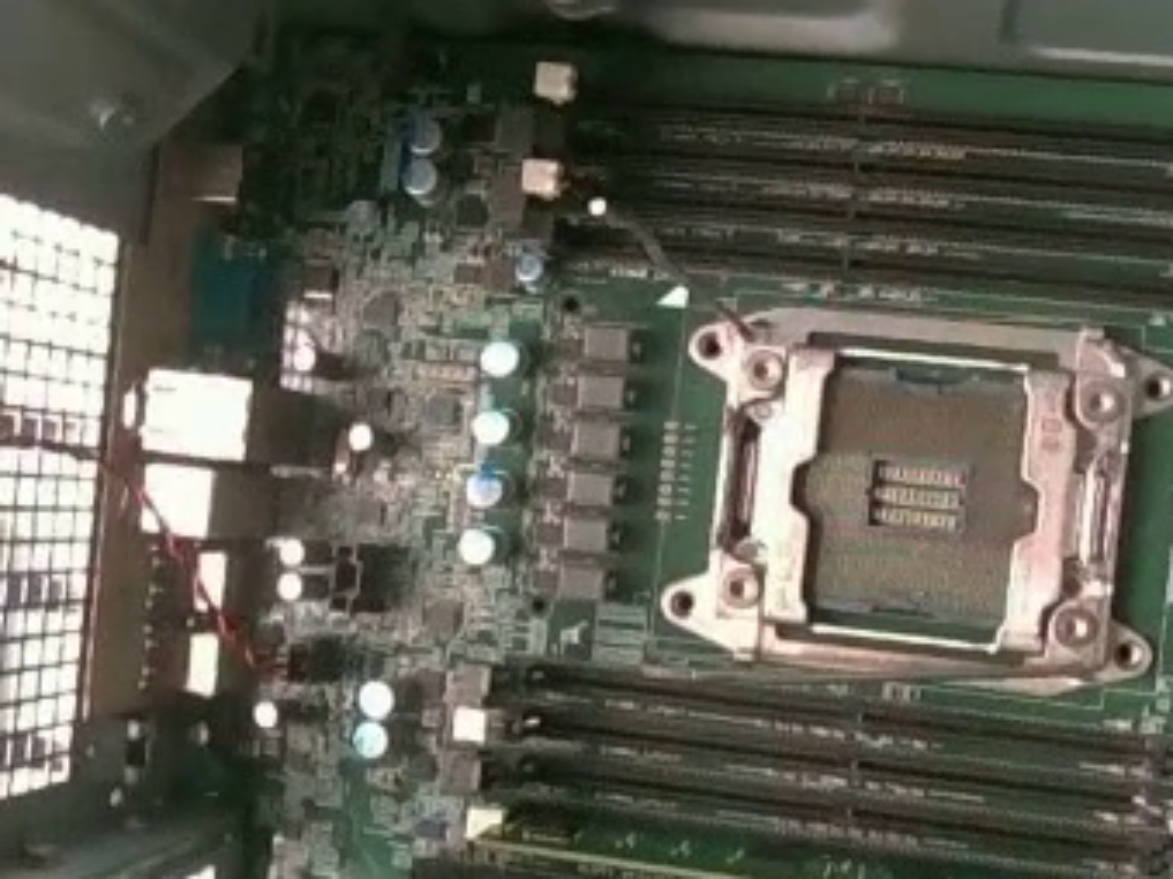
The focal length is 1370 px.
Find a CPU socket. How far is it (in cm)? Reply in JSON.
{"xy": [925, 472], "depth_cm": 28.7}
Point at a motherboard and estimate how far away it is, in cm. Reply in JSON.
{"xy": [825, 506], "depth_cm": 29.0}
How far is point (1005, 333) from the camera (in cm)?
28.6
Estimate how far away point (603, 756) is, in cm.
29.7
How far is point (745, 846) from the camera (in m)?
0.294
